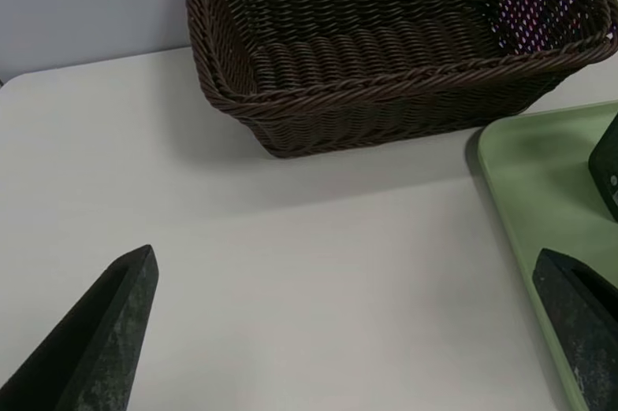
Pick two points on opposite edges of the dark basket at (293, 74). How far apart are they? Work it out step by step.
Real size ≈ 25.9 cm
Edges: (199, 75), (568, 75)
Apparent size = 568 − 199 = 369 px
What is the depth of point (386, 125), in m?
0.407
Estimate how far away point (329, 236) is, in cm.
40.0
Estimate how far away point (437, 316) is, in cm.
36.4
